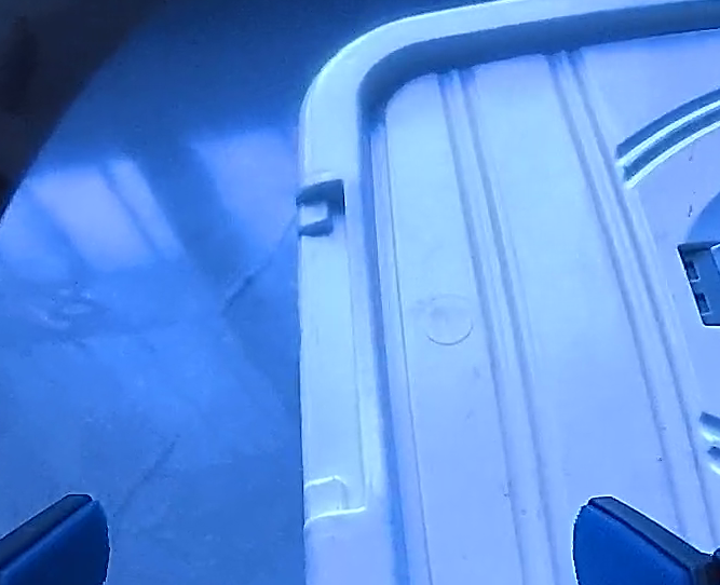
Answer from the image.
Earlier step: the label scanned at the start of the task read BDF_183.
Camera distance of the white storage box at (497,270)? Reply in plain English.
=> Roughly 0.196 meters from the viewpoint.
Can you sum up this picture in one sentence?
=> A pale, ridged plastic lid or panel with a rounded corner lies on a shiny surface, with two gripper fingertips showing at the bottom.
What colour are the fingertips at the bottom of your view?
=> Dark blue
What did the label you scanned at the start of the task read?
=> The label read BDF_183.
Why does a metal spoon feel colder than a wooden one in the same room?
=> Metal conducts heat away from the skin faster than wood does.
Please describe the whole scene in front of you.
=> A large, pale plastic piece with a raised rim and long ridges fills the right side of the view. To its left is a smooth surface with bright reflections on it, and the whole image has a strong blue tint. Two of my gripper's fingertips poke in at the bottom corners.
